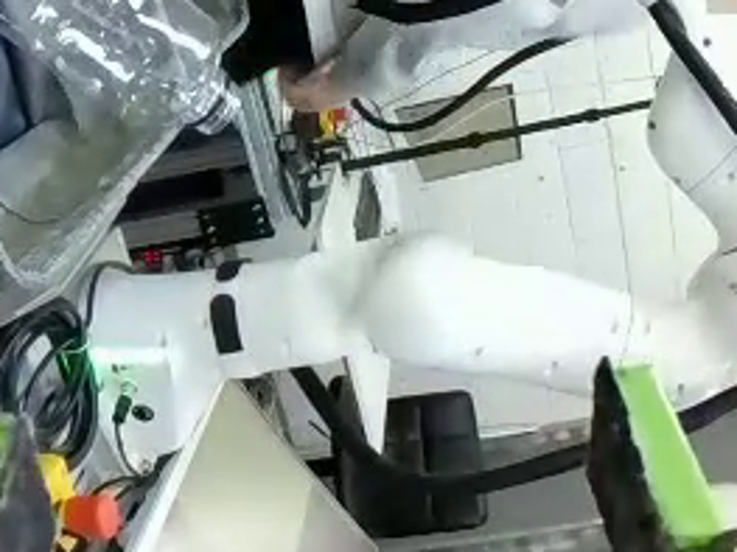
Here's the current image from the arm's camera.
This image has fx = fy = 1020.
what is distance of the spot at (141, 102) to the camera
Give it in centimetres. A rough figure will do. Estimated at 60 cm.
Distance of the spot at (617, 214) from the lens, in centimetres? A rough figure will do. 362 cm from the camera.
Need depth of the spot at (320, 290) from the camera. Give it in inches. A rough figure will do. It's about 38 in away.
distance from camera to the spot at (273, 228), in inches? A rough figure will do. About 85 in.
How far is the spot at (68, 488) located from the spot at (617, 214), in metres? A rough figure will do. I'd say 3.07 m.
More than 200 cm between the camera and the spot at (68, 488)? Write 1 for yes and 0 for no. 0
